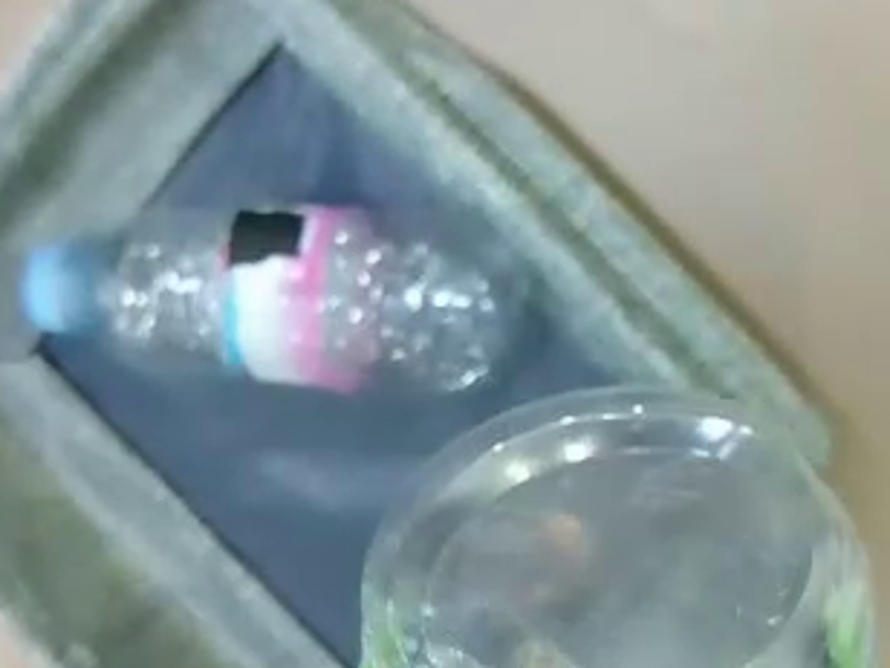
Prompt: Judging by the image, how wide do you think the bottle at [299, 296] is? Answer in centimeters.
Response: Looks like 5.1 cm.

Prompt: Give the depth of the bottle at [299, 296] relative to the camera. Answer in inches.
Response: Maybe 12.1 in.

